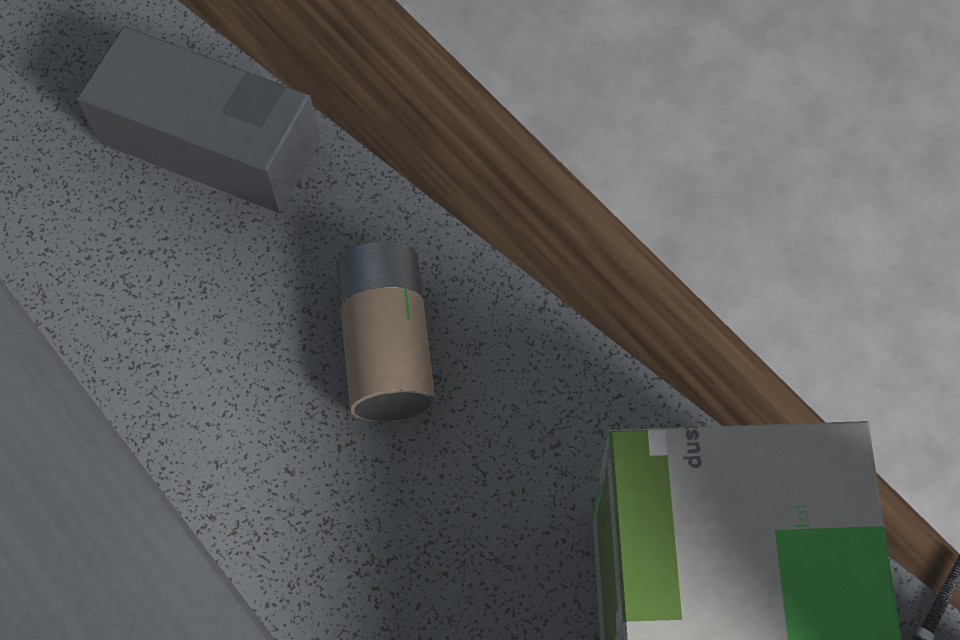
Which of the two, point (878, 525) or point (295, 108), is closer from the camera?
point (878, 525)

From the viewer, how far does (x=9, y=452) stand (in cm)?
18.1

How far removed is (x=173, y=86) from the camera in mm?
452

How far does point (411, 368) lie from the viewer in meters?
0.417

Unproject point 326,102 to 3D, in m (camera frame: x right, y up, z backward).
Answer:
(-0.053, 0.075, -0.484)

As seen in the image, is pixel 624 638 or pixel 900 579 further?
pixel 900 579

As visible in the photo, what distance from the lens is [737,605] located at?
1.095ft

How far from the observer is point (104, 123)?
18.11 inches

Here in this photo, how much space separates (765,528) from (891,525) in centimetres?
9.7

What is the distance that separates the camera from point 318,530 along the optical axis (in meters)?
0.422

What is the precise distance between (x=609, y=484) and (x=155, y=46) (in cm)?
21.6

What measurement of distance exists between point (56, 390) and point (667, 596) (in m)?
0.190

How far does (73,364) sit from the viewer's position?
17.54 inches

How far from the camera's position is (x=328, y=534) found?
42.2cm

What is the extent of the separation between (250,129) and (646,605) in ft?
0.668

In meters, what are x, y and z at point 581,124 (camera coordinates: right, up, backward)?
(0.089, 0.172, -1.231)

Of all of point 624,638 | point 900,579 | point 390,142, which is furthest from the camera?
point 390,142
